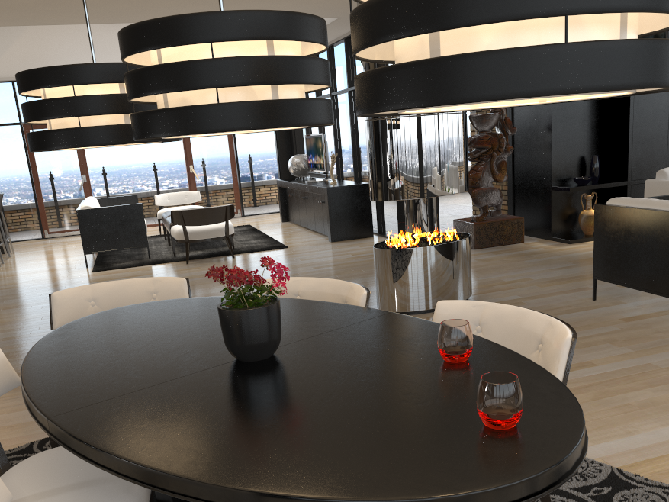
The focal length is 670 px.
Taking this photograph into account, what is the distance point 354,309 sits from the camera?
2469 mm

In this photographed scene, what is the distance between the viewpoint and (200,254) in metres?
9.03

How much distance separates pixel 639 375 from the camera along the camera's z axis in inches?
142

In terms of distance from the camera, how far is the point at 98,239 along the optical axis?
345 inches

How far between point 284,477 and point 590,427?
223 centimetres

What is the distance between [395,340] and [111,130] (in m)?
1.18

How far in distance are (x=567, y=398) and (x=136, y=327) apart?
158cm

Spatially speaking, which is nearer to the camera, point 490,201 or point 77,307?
point 77,307

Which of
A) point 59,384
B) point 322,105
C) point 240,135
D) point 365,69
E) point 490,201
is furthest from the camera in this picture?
point 240,135

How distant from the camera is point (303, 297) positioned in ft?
9.57

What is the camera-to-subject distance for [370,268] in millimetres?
7194

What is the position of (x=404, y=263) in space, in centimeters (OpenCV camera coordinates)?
(53, 10, 514)

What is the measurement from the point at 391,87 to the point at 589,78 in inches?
10.9

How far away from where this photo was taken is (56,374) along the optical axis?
199cm

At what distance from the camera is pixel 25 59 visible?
37.8ft

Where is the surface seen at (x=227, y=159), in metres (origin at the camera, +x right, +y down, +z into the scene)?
(-2.05, -1.75, 13.23)

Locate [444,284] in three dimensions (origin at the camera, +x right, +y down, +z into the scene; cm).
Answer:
(86, 26, 524)

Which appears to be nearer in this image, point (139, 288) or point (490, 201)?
point (139, 288)

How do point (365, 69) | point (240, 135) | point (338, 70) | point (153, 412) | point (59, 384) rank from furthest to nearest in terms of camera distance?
point (240, 135) > point (338, 70) > point (365, 69) > point (59, 384) > point (153, 412)

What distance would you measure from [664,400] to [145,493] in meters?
2.56

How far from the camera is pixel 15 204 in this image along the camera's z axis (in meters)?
12.3

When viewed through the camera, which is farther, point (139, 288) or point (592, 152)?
point (592, 152)

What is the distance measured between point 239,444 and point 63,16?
6.65m
